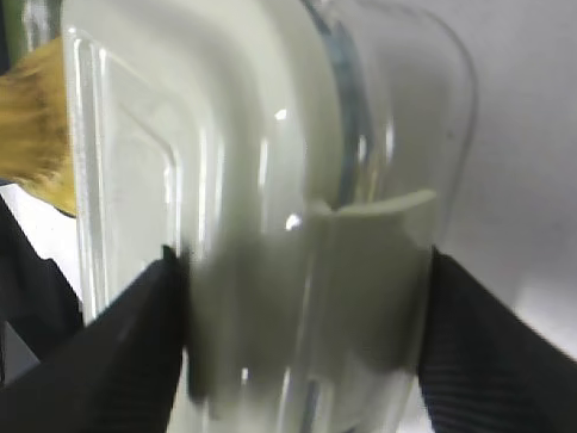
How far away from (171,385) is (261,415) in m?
0.017

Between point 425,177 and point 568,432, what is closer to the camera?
point 568,432

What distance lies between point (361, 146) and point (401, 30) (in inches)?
2.35

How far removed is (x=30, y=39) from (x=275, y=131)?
0.221 m

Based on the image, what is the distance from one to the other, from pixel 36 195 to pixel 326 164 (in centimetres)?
17.1

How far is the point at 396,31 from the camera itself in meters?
0.135

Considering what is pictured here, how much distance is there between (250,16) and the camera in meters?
0.086

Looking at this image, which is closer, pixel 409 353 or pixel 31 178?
pixel 409 353

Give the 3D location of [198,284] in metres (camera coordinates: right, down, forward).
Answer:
(-0.016, 0.012, 0.105)

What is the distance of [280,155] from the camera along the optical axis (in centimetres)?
8.8

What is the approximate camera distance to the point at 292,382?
10.1 centimetres

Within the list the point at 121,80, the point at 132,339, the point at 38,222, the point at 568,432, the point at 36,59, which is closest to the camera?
the point at 568,432

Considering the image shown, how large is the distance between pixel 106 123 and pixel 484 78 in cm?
8.5

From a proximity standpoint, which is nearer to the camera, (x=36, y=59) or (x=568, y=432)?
(x=568, y=432)

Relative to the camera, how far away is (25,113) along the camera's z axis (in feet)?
0.640

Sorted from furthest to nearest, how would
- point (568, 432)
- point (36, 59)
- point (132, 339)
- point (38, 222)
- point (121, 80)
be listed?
point (38, 222), point (36, 59), point (121, 80), point (132, 339), point (568, 432)

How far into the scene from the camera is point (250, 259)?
0.096 metres

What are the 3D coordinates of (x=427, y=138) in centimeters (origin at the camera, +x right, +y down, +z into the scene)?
(3.3, -1.8, 13.5)

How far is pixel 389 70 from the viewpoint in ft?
0.452

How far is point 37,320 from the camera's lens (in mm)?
616

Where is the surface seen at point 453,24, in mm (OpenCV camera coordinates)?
(36, -41, 123)

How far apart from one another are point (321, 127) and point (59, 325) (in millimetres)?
604

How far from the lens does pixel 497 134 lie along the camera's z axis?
0.398 ft
